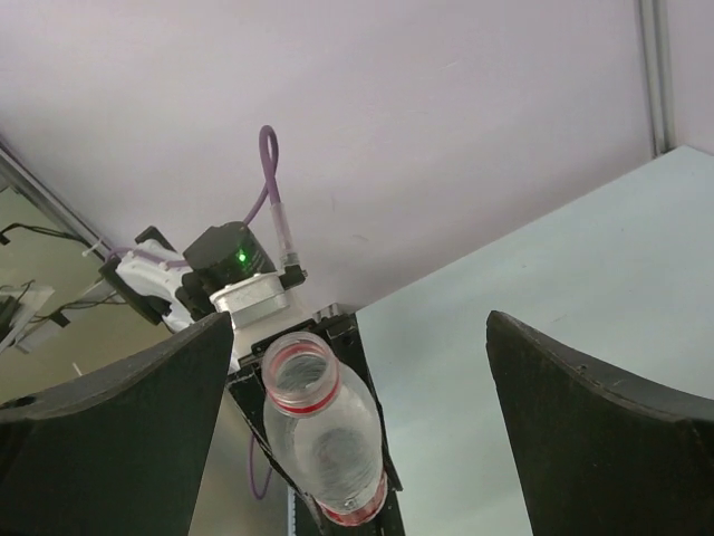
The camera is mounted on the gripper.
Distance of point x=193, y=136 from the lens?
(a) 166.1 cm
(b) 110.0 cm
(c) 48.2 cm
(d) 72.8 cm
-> d
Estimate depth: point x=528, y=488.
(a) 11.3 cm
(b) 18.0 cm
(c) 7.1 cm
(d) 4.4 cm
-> a
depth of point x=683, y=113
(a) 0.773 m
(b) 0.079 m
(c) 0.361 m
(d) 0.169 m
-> a
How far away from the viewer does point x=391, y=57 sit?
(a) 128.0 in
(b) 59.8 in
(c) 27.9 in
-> c
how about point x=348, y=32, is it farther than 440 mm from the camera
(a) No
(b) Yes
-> b
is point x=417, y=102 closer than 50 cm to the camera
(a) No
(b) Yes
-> a
